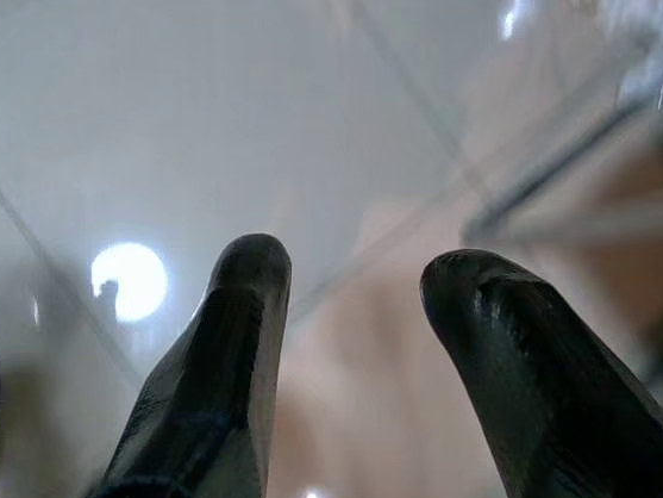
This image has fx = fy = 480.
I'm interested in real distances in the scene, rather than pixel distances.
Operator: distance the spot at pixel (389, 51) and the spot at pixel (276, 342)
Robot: 75.9 cm
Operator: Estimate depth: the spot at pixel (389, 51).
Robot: 76.1 cm
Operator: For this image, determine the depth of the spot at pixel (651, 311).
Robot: 83.6 cm
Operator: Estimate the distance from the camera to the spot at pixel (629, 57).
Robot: 80.8 cm
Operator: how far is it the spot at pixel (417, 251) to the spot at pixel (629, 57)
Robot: 51.6 cm
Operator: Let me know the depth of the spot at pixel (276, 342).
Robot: 8.6 cm
